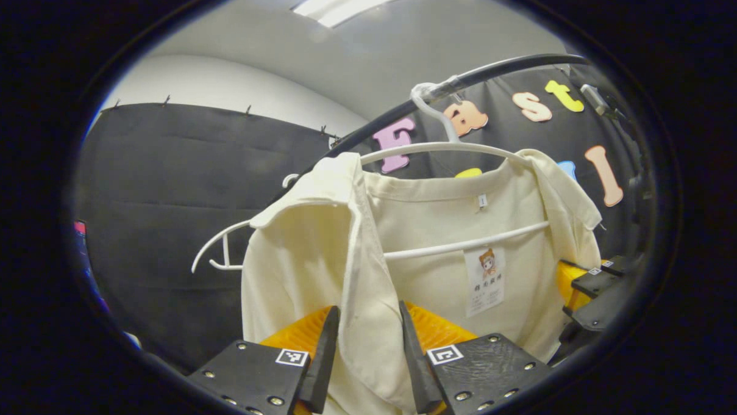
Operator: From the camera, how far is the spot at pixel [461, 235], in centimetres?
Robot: Approx. 15.7 centimetres
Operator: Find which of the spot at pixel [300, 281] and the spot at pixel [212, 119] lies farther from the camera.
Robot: The spot at pixel [212, 119]
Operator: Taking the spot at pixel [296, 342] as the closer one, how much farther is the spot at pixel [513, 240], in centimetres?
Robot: Approx. 7.7 centimetres
